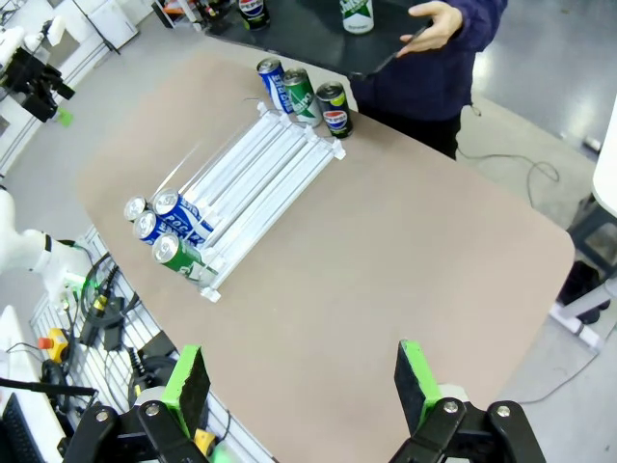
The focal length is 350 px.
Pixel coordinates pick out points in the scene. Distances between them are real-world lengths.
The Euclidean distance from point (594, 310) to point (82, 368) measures 189 centimeters.
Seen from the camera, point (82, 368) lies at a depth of 82 centimeters.
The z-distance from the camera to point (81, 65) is 300 centimeters.
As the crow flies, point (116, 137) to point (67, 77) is 329 centimeters.
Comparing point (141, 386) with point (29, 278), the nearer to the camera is point (141, 386).
